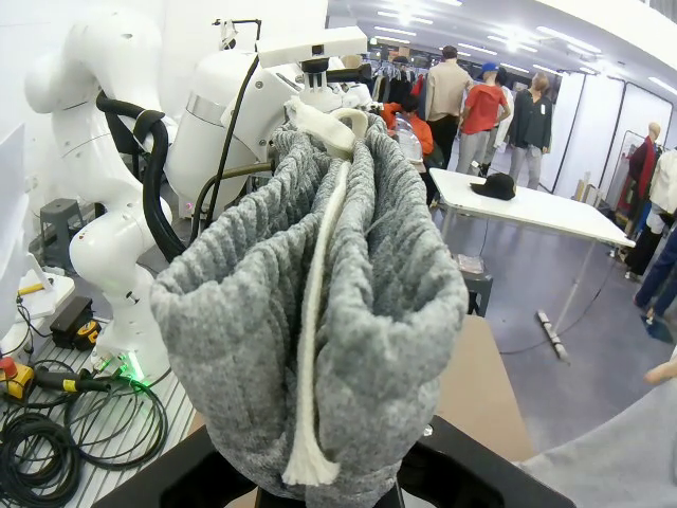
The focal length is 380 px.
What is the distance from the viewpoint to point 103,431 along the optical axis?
0.64 metres

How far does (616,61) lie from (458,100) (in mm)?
2741

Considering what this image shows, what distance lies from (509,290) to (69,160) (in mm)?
2835

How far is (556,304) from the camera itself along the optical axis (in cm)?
262.7

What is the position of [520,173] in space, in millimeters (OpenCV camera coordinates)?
(2249, -1146, 4276)

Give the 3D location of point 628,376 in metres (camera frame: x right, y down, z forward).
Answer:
(1.915, 0.728, 1.939)

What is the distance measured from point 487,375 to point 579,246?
12.691 feet

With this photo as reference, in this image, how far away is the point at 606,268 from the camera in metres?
3.32

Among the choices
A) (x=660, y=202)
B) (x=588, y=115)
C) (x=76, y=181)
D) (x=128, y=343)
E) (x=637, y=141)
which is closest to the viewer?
(x=76, y=181)

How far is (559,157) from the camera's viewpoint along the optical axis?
5.27m

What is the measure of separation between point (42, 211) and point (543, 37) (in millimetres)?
5974

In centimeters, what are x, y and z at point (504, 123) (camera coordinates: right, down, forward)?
(180.3, -155.5, 372.0)

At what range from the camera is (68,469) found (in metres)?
0.53

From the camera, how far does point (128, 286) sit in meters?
0.64

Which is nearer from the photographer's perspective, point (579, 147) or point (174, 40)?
point (174, 40)

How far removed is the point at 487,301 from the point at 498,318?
424mm

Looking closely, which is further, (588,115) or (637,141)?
(588,115)

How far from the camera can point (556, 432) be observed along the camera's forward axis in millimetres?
1585

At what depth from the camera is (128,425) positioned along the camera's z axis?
662 millimetres

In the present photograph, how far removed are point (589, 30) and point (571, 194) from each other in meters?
2.49

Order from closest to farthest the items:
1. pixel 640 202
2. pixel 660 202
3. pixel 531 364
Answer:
1. pixel 531 364
2. pixel 660 202
3. pixel 640 202

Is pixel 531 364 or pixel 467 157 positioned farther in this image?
pixel 467 157

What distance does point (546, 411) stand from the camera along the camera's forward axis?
1.71 metres
